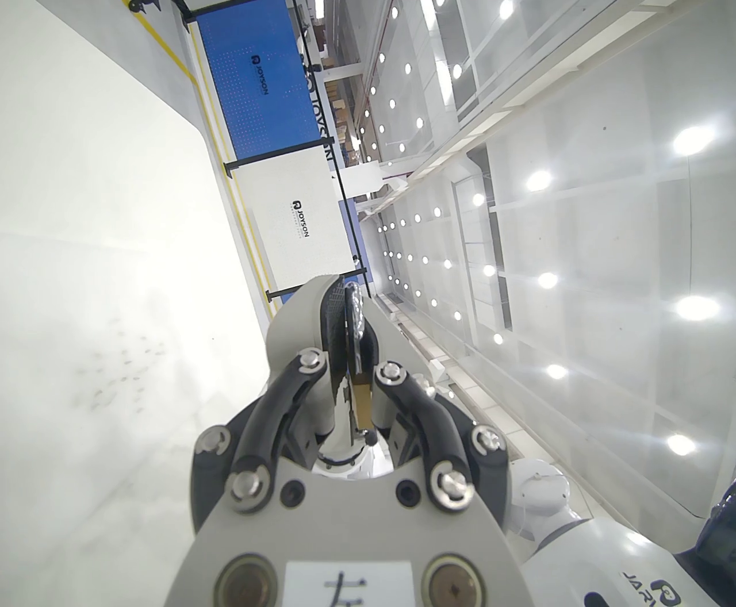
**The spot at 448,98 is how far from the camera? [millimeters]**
4617 millimeters

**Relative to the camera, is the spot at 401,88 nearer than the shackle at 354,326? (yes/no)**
no

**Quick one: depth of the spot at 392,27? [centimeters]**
539 centimeters

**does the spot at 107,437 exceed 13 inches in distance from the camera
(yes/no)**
no

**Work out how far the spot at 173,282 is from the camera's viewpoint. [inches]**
14 inches

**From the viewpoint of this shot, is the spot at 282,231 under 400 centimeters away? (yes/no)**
yes

